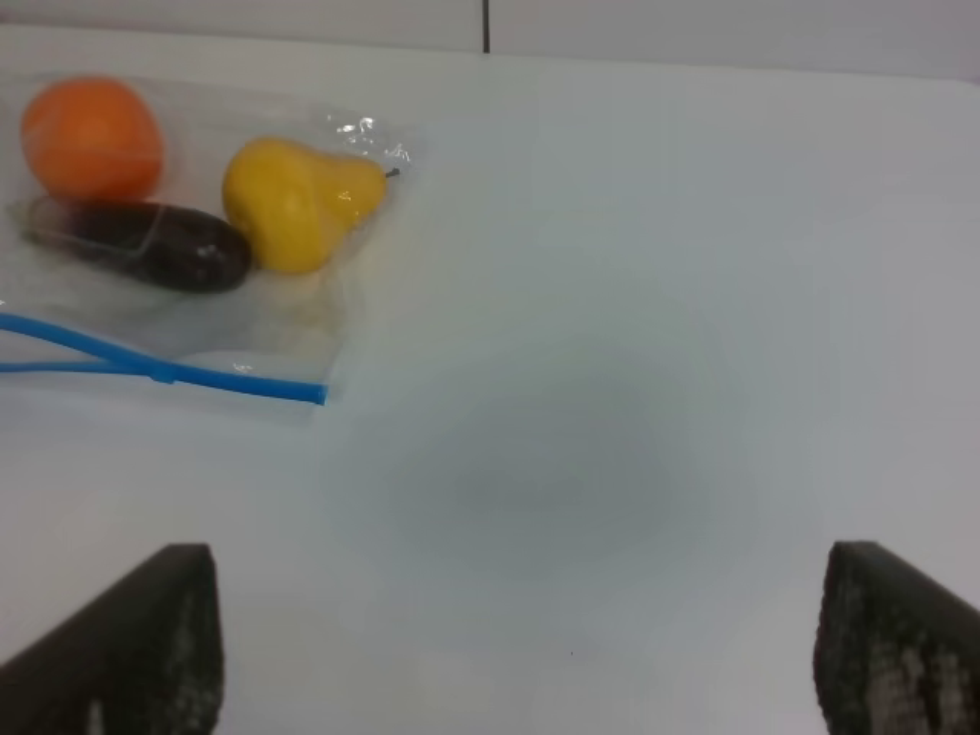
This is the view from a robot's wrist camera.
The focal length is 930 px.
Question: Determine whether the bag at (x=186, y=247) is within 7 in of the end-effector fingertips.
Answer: No

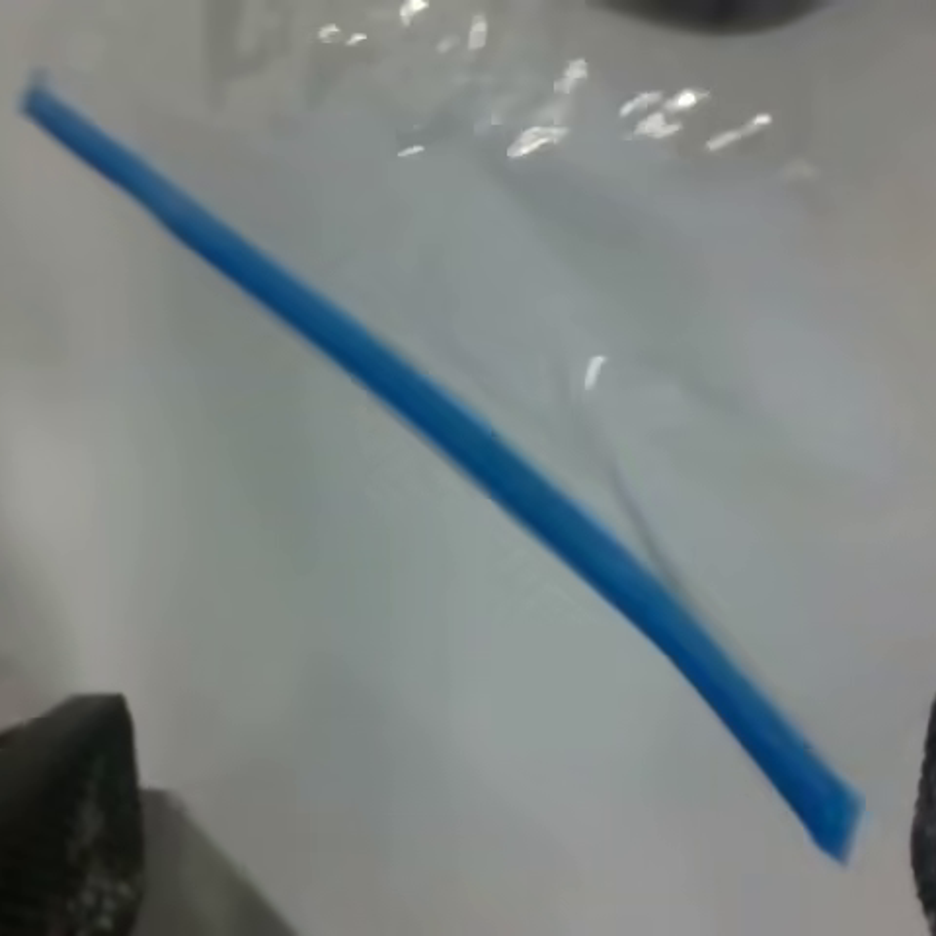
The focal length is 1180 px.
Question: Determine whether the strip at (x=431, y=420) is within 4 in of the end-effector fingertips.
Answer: No

